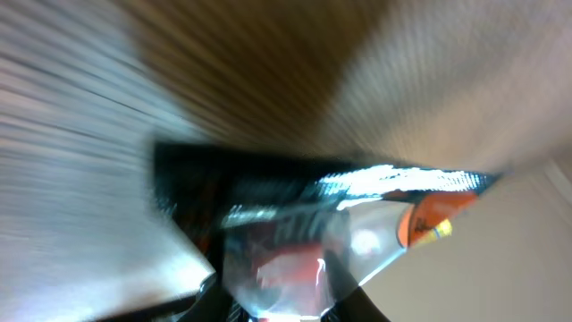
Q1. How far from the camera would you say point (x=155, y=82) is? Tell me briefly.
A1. It's about 5.4 centimeters away.

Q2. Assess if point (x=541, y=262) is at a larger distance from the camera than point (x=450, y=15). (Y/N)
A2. Y

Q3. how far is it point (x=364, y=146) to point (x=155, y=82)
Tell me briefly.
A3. roughly 9.8 centimeters

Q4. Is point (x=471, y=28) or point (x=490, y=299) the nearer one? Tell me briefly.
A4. Point (x=471, y=28) is nearer the lens.

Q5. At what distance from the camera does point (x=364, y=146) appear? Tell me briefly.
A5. Looks like 13.1 centimeters.

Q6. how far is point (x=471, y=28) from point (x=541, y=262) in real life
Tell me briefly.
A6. About 81.2 centimeters apart.

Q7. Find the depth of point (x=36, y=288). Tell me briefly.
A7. 14.2 centimeters, roughly.

